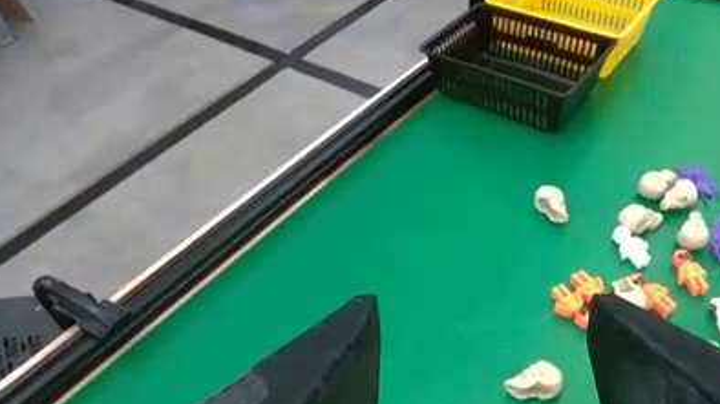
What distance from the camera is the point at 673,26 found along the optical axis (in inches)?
24.05

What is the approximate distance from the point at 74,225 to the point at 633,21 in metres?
1.523

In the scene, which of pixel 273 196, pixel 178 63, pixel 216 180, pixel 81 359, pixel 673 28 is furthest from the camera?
pixel 178 63

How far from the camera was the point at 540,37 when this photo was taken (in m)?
0.562

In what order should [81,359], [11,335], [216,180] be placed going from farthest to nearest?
[216,180]
[11,335]
[81,359]

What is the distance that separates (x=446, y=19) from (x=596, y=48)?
5.851 ft

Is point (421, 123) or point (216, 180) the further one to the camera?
point (216, 180)

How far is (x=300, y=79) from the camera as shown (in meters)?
2.036

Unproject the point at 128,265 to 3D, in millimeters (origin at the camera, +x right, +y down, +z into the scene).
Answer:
(-560, 158, 1522)

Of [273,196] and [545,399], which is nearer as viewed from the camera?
[545,399]

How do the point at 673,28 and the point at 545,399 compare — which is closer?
the point at 545,399

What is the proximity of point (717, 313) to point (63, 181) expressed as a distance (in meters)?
1.799

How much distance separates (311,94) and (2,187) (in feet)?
3.036

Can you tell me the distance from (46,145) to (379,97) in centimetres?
168.2

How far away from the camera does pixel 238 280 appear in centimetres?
43.3

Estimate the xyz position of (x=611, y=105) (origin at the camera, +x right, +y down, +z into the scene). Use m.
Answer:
(0.233, -0.090, 0.527)

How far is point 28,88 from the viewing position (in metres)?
2.176

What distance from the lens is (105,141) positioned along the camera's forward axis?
6.269ft

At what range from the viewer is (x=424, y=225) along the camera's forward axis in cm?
44.8

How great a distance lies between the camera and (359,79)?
199.7cm

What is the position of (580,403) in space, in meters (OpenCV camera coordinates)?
(0.129, 0.118, 0.330)

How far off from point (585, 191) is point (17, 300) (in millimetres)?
675

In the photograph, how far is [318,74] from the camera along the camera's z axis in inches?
80.54
